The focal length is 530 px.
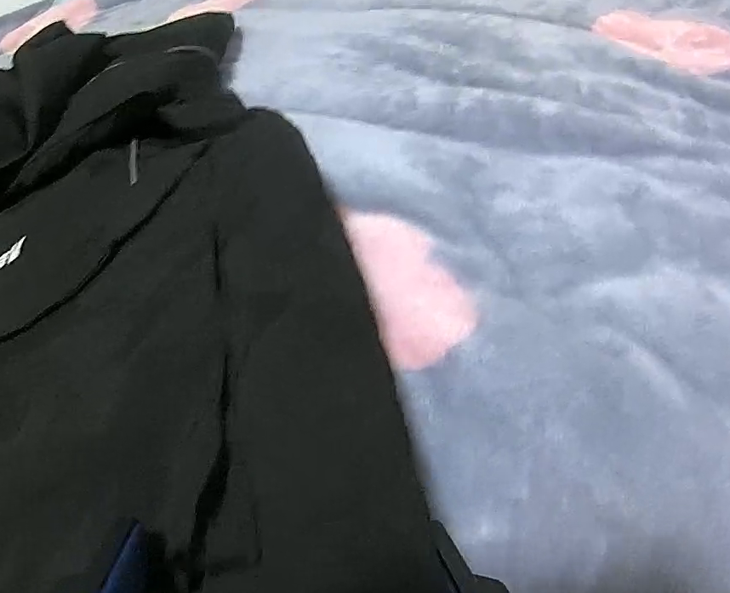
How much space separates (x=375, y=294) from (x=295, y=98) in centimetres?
20.9

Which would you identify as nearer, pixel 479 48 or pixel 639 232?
pixel 639 232

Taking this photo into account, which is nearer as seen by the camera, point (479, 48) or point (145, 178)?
point (145, 178)

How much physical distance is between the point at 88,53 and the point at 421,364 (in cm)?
37.1

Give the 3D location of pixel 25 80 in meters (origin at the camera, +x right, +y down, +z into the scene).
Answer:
(-0.252, -0.185, 0.324)

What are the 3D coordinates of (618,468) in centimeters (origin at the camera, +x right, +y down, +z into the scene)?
(7.0, 4.2, 12.4)

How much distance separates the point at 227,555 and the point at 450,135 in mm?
235

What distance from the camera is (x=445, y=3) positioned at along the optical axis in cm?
43.6

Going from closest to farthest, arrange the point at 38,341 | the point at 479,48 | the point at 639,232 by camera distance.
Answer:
1. the point at 38,341
2. the point at 639,232
3. the point at 479,48

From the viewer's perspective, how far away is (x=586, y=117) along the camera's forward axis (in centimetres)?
27.0

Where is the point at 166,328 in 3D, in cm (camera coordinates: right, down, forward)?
(-6.2, 0.9, 15.6)

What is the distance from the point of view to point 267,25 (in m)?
0.477

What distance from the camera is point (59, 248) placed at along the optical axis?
0.720 ft

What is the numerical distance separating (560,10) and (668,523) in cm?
43.9

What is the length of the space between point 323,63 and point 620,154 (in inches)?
8.78

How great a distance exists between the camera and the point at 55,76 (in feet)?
1.063

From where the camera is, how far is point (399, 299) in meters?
0.176

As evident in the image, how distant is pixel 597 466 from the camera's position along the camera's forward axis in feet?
0.409

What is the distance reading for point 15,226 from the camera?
26.0 cm

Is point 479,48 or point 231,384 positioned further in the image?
point 479,48

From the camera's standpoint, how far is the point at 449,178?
0.773ft

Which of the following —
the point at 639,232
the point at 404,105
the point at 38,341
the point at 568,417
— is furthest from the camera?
the point at 404,105

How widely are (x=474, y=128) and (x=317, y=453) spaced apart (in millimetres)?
212
